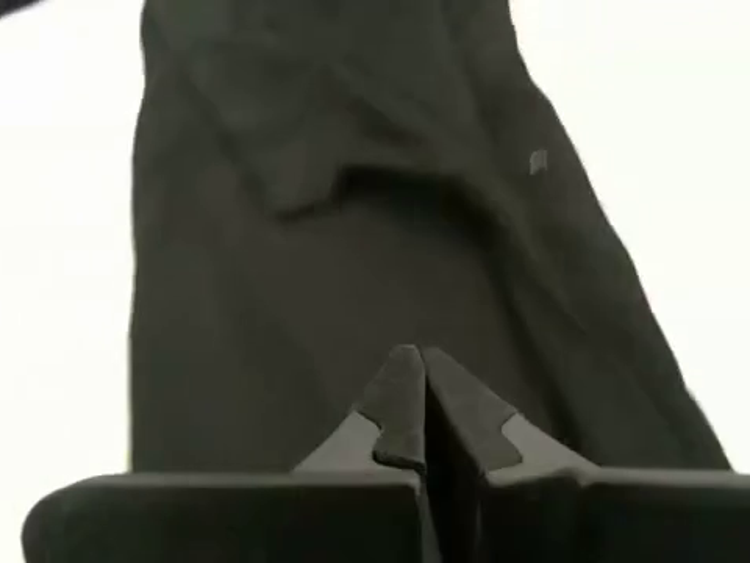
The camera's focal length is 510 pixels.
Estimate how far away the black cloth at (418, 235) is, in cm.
25.9
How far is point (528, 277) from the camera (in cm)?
22.3
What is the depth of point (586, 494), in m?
0.037
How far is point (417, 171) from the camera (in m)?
0.257
